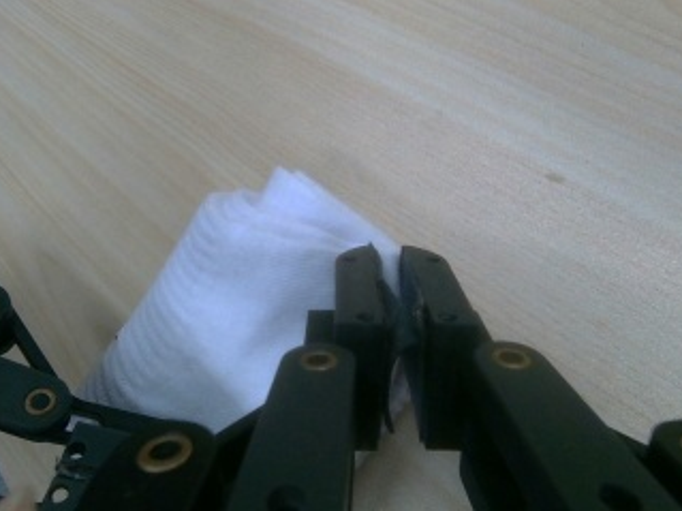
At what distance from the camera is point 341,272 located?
0.283ft

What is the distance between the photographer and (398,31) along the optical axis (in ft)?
0.48

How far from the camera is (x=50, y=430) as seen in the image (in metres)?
0.09

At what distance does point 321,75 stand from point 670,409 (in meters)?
0.13

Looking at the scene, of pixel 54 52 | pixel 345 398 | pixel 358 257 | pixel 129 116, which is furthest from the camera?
pixel 54 52

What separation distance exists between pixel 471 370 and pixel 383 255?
0.04 metres

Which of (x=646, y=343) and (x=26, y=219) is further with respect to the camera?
(x=26, y=219)

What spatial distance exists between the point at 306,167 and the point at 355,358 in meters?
0.09

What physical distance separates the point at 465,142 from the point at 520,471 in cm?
9.7

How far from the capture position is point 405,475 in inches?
4.70

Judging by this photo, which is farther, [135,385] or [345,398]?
[135,385]

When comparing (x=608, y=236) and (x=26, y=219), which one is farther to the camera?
(x=26, y=219)

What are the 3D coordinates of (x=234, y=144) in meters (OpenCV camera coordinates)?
(-0.037, -0.039, 0.163)

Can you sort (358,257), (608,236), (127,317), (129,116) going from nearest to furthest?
(358,257)
(608,236)
(127,317)
(129,116)

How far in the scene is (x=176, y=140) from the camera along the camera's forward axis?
6.84 inches

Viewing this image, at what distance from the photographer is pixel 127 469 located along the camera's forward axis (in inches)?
2.03

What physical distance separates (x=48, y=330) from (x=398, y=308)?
15.5cm

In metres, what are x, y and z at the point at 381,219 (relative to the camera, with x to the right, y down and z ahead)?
(0.012, -0.011, 0.136)

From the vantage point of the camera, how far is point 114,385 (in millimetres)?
103

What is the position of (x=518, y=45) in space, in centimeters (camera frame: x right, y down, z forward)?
(5.0, -5.9, 12.9)

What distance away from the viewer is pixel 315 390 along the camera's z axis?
0.06m

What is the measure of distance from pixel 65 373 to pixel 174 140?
0.10m

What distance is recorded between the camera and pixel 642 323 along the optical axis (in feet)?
0.34
